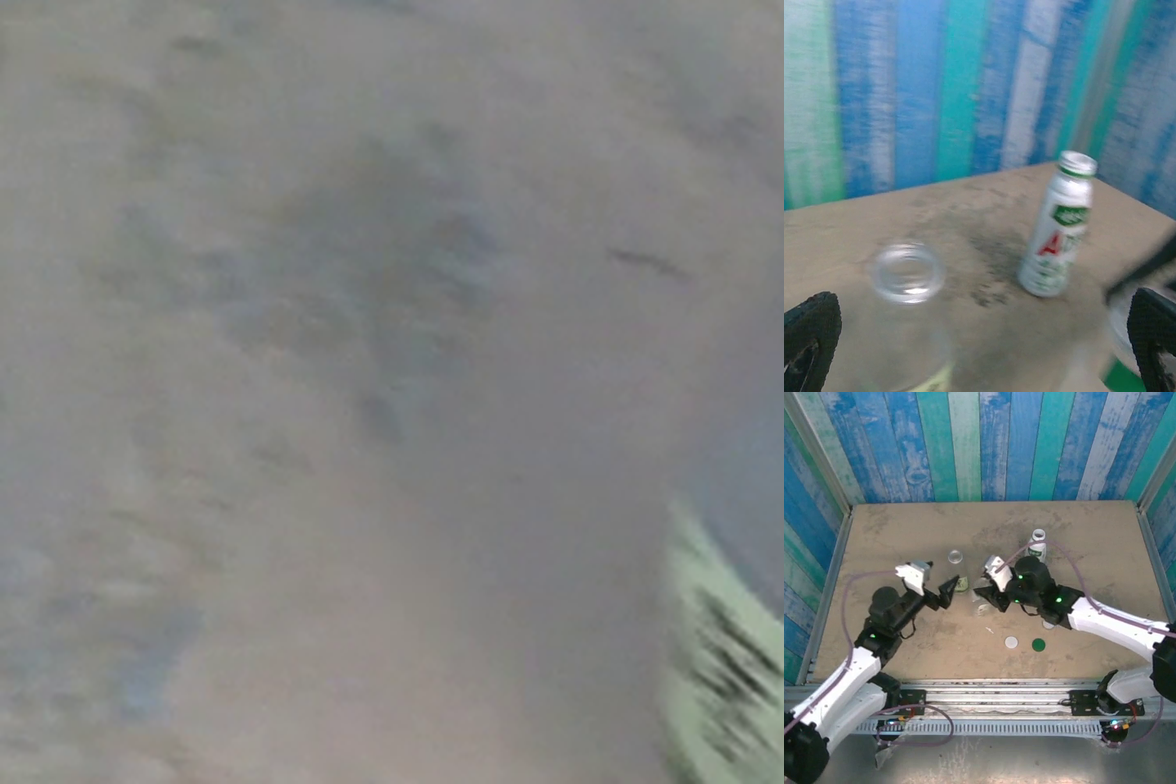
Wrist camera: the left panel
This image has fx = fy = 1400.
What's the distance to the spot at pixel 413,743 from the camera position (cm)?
Roughly 32.8 cm.

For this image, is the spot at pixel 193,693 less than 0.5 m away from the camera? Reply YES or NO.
YES

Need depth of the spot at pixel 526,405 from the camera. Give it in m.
It's roughly 0.398 m from the lens.

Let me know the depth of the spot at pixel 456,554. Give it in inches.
14.4 in, roughly.

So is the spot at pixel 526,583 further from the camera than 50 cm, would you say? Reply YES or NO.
NO

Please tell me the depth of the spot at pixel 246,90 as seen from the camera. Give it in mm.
The depth is 514 mm.

